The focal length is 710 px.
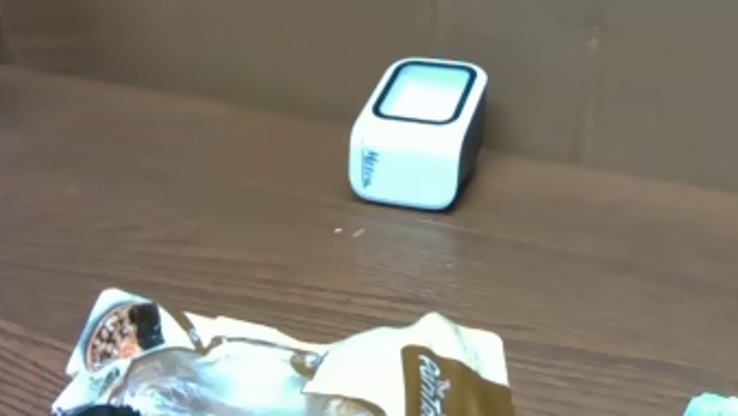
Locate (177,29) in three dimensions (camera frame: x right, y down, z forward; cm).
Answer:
(-21.2, -20.3, 83.7)

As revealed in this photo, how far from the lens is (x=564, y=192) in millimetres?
579

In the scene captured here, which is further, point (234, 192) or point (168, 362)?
point (234, 192)

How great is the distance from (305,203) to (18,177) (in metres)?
0.253

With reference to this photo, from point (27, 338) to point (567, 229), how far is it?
35.7 cm

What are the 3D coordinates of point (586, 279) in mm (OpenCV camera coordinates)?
(147, 49, 461)

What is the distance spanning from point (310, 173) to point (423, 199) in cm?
12.1

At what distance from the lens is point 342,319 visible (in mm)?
438

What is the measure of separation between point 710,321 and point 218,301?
12.06 inches

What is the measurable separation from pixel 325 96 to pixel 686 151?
376 mm

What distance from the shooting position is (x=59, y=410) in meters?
0.342

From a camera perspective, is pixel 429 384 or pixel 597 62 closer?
pixel 429 384

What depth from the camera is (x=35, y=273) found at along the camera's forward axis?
1.659 ft

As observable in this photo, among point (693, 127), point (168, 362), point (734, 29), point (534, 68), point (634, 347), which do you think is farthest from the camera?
point (534, 68)

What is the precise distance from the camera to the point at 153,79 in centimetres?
89.1

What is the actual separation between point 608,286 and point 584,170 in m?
0.191

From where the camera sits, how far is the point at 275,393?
354 mm

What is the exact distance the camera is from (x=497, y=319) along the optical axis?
0.427 metres

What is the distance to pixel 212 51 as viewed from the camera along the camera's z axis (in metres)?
0.824

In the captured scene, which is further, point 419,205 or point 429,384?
point 419,205

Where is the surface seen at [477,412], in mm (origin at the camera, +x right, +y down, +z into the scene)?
(53, 98, 338)

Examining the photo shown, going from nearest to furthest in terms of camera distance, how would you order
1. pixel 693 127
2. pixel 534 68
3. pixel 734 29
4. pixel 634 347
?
pixel 634 347
pixel 734 29
pixel 693 127
pixel 534 68

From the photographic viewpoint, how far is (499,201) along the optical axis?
57.2 cm
